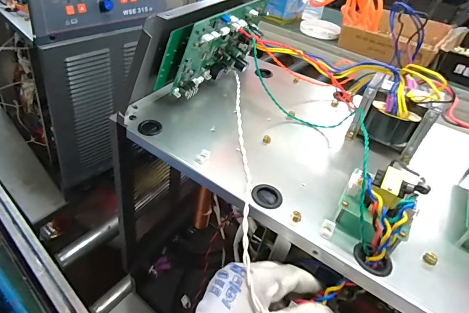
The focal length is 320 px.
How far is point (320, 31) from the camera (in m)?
0.809
